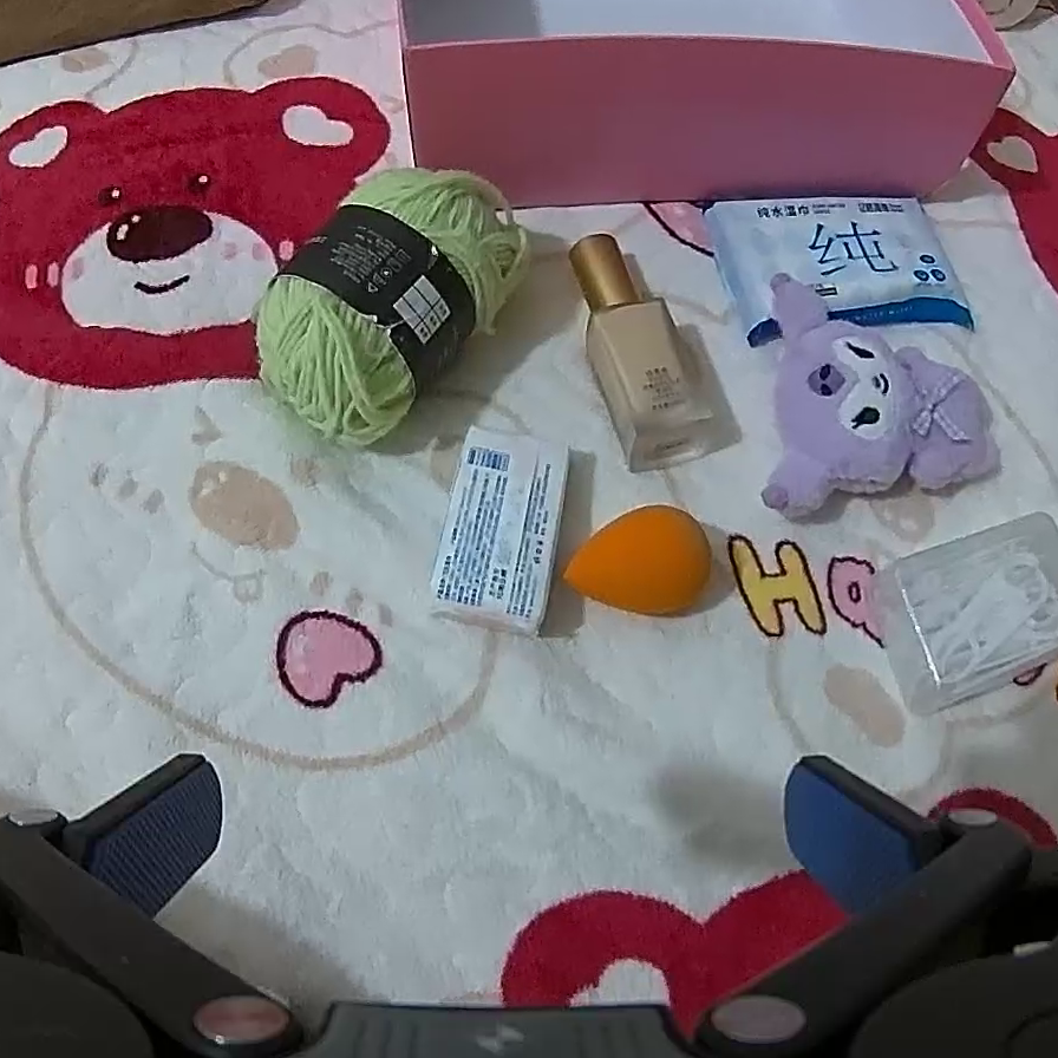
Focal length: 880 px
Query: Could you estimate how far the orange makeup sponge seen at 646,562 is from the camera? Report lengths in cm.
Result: 31.1
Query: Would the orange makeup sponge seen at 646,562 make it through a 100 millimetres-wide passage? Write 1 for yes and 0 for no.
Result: 1
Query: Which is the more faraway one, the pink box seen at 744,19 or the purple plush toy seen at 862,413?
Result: pink box
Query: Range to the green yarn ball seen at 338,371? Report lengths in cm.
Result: 31.4
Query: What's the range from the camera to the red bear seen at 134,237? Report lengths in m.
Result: 0.398
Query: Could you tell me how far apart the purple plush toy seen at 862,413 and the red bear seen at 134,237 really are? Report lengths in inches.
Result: 13.9
